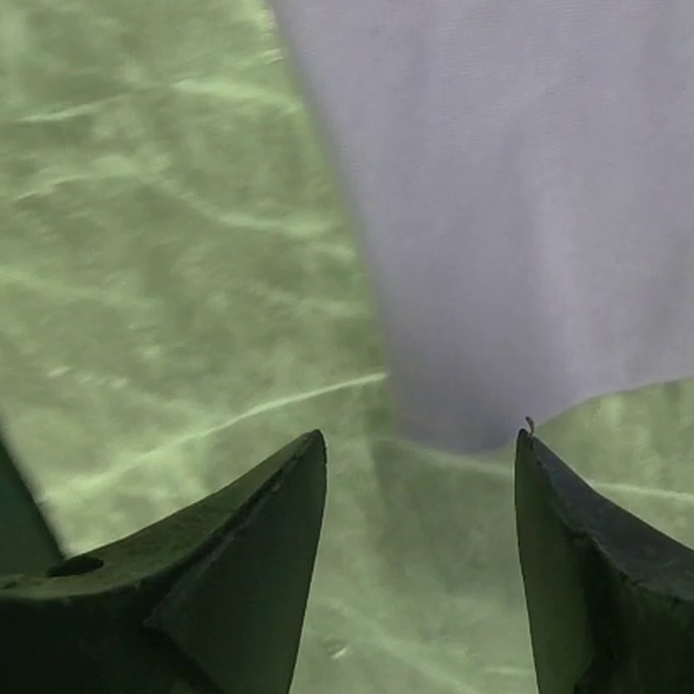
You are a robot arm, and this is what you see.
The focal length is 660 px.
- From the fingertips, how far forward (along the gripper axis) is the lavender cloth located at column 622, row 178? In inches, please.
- 1.9 inches
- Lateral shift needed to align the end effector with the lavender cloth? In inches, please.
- Right by 1.8 inches
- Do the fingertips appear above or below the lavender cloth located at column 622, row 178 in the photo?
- Below
